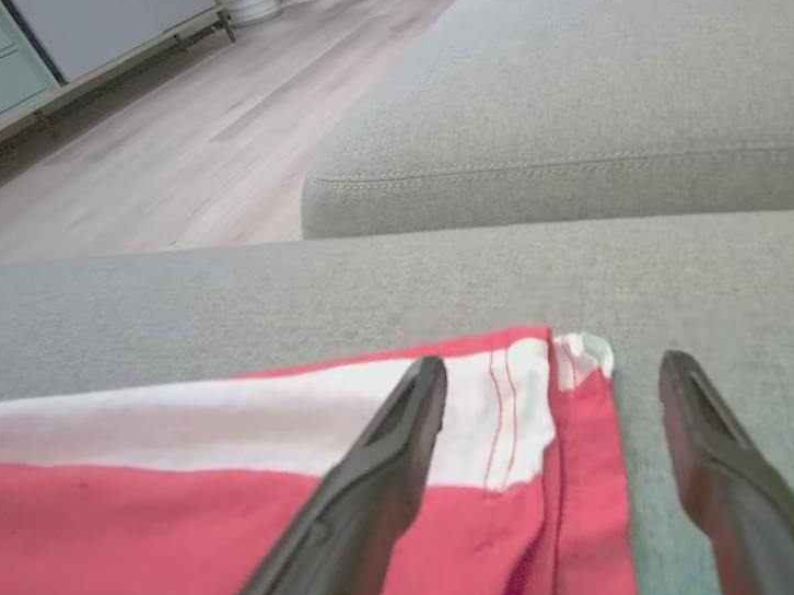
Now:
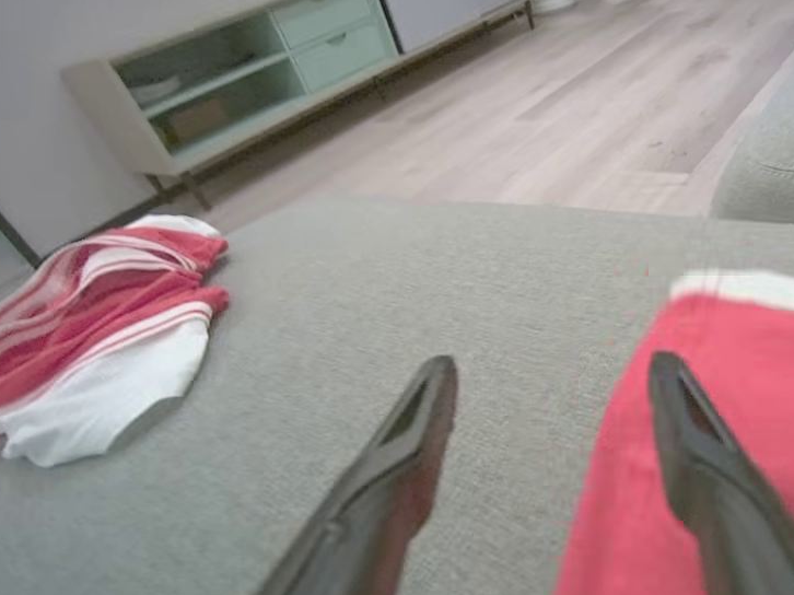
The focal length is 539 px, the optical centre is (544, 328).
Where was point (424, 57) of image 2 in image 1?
[102, 83]
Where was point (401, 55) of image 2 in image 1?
[64, 86]
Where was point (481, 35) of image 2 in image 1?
[176, 52]
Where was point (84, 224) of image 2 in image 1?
out of view
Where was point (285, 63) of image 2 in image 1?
out of view
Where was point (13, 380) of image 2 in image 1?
out of view
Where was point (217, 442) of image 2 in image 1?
out of view
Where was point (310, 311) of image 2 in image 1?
out of view
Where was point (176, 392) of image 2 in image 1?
out of view
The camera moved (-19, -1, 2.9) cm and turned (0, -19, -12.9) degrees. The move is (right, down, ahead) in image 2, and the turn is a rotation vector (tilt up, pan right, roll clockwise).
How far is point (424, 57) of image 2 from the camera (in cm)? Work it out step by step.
Match in image 1: (102, 83)
Lens distortion: too large to triangulate
Depth ≈ 280.5 cm
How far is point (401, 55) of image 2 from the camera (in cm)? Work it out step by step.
Match in image 1: (64, 86)
Lens distortion: too large to triangulate
Depth ≈ 219.2 cm
